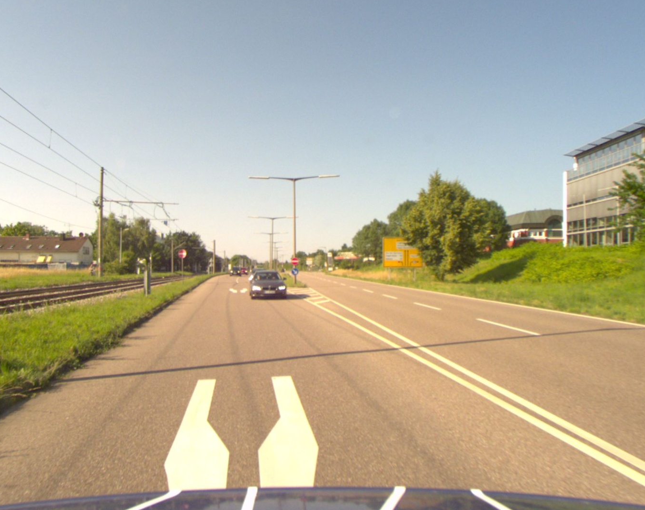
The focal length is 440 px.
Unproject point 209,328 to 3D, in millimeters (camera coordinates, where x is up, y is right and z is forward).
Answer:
(-2075, -3242, 11911)

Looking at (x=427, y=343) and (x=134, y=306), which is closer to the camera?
(x=427, y=343)

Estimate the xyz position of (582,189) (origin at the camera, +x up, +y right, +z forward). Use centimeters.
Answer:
(795, 3109, 5985)

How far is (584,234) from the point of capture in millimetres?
59325

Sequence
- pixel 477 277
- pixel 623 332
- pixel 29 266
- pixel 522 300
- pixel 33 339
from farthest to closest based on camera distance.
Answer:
pixel 29 266 > pixel 477 277 > pixel 522 300 > pixel 623 332 > pixel 33 339

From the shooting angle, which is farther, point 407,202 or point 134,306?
point 407,202

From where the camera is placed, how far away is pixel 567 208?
207 ft

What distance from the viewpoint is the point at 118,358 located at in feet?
26.2

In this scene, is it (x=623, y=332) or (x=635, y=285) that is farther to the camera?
(x=635, y=285)

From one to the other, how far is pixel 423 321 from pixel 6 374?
11409mm

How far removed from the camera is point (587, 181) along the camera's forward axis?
59.2m

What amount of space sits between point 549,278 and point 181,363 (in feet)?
113

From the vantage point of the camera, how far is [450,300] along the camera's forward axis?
22.4 meters

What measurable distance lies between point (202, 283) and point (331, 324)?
28701 millimetres

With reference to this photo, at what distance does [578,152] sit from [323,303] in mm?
53137

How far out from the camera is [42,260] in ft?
226

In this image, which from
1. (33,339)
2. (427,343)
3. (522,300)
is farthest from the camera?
(522,300)

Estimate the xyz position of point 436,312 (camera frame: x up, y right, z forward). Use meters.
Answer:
(-2.12, 3.99, 16.73)

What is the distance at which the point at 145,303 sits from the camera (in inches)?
663

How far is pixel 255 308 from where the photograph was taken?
1866cm

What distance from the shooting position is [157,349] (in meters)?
8.88

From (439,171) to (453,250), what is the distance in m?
7.75

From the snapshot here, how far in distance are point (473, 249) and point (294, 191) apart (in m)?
16.1
